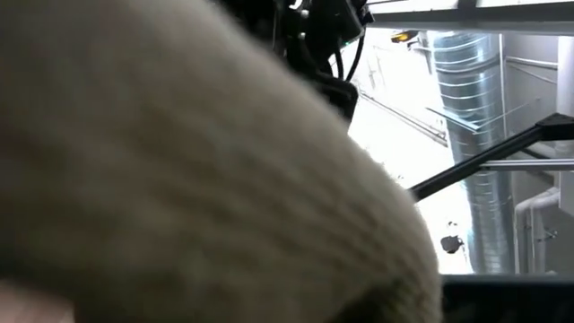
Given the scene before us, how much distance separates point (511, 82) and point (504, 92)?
13.0 cm

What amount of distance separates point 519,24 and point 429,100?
248.6 cm

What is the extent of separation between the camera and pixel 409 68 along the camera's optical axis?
369.4cm

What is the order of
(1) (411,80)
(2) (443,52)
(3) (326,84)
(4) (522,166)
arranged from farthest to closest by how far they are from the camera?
(1) (411,80), (2) (443,52), (4) (522,166), (3) (326,84)

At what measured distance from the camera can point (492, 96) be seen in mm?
2577

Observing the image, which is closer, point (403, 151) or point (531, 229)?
point (531, 229)

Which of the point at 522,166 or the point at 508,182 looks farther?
the point at 508,182

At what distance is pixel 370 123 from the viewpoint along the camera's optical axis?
4649mm

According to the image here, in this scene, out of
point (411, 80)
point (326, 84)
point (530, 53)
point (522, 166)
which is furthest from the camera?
point (411, 80)

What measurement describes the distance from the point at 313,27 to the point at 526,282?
0.28 meters

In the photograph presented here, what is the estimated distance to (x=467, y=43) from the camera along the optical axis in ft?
8.00

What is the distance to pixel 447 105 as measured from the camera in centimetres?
290.1

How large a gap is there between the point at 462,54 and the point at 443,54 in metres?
0.16

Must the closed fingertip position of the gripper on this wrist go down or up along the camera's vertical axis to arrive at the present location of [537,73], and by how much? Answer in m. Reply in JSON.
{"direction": "up", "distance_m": 0.705}

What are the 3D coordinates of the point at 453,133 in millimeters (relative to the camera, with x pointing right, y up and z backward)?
(1716, 319, -3011)

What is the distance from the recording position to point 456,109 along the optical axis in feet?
9.28

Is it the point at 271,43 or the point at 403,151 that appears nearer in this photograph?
the point at 271,43

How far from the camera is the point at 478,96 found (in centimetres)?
262.3

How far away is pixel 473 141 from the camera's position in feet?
9.48

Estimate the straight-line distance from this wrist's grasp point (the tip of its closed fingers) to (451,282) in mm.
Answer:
74

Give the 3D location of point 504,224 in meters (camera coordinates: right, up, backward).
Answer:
(2.514, -0.710, -3.351)

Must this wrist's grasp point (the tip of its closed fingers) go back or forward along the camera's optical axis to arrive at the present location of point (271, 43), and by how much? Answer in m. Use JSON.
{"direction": "forward", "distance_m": 0.144}

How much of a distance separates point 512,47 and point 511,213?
1989mm

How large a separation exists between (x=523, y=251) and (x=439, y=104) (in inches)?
73.17

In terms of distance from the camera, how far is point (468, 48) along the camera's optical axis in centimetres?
245.5

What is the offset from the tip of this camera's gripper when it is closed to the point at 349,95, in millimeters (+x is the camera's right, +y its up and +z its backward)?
(39, 75, -126)

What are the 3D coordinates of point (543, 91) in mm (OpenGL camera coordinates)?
(1943, 556, -2196)
